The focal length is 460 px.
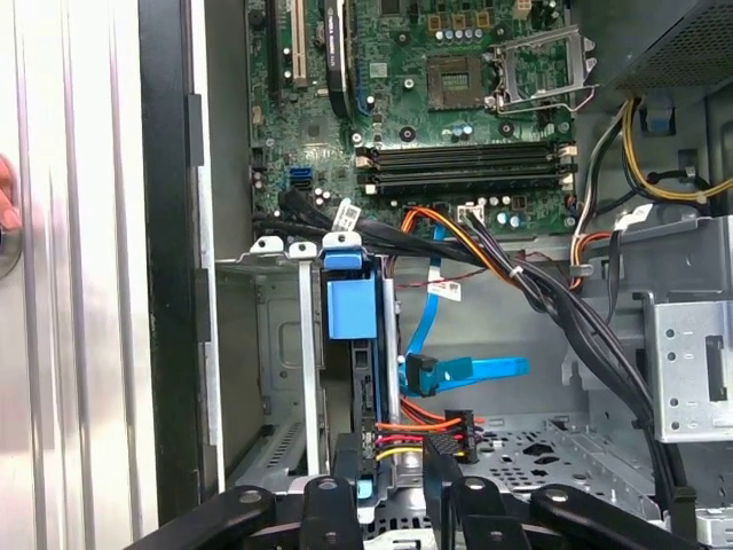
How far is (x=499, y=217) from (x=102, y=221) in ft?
1.049

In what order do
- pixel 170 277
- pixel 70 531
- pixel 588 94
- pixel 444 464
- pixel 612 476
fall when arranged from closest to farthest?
pixel 444 464
pixel 170 277
pixel 612 476
pixel 588 94
pixel 70 531

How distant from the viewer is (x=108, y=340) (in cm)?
37.3

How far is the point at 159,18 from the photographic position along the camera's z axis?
193mm

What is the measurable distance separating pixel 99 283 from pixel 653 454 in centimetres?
40.1

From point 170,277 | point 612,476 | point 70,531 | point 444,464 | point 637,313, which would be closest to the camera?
point 444,464

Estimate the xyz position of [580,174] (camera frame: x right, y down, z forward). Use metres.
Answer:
(0.167, -0.081, 0.349)

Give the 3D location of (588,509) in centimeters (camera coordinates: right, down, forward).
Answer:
(5.1, 5.3, 10.3)

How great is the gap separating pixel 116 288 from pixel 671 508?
15.51 inches

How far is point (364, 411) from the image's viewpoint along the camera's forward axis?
20.9cm

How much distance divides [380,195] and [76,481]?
342 mm

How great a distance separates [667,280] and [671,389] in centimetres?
7.1

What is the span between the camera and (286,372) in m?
0.361

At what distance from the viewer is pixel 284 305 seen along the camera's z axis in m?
0.361

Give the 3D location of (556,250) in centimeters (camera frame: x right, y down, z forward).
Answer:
(14.8, -2.3, 34.9)

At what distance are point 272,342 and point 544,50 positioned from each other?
0.309 m

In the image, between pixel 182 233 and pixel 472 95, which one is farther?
pixel 472 95

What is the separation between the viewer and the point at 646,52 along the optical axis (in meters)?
0.265

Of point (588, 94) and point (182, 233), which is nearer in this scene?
point (182, 233)

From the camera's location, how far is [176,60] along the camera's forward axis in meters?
0.193

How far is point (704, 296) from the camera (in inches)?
8.30

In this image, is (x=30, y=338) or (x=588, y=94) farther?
(x=30, y=338)

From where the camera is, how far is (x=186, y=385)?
0.191 m
